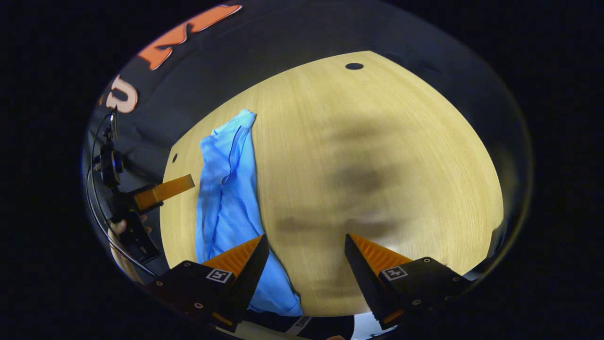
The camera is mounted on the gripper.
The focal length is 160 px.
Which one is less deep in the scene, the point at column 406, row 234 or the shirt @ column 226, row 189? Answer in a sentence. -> Looking at the point at column 406, row 234 and the shirt @ column 226, row 189, the camera sits closer to the point at column 406, row 234.
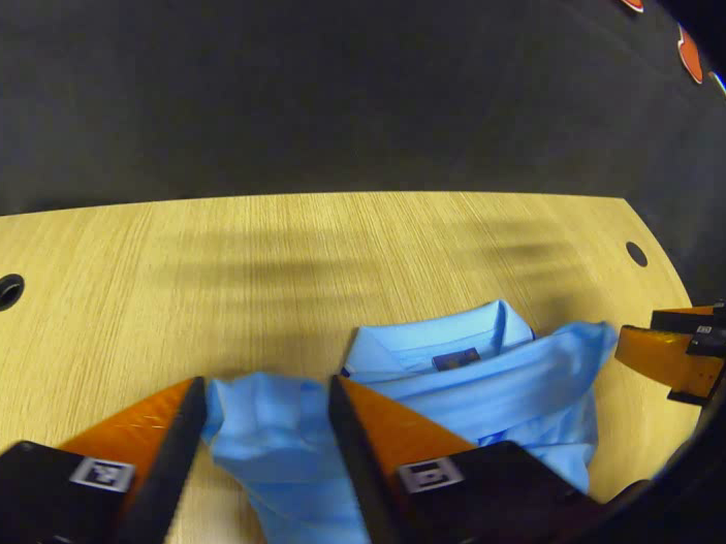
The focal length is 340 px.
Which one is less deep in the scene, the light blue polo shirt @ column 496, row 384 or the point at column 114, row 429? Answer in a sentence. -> Looking at the light blue polo shirt @ column 496, row 384 and the point at column 114, row 429, the camera sits closer to the point at column 114, row 429.
